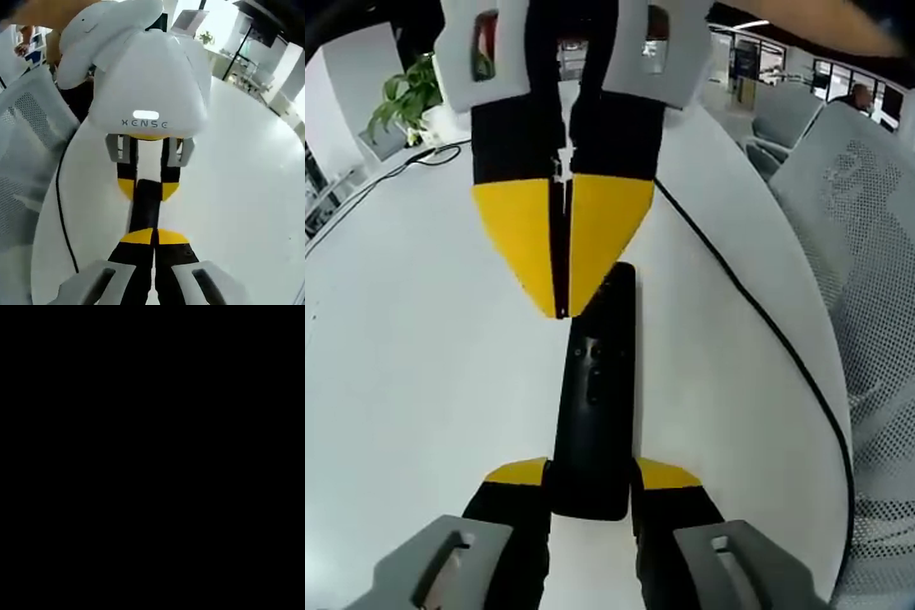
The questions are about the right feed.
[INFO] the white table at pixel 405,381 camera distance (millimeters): 155
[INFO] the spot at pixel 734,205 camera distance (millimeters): 252
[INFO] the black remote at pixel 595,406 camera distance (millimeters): 132
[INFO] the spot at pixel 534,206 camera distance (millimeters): 68
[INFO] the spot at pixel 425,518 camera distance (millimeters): 100
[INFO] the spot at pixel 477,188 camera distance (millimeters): 63
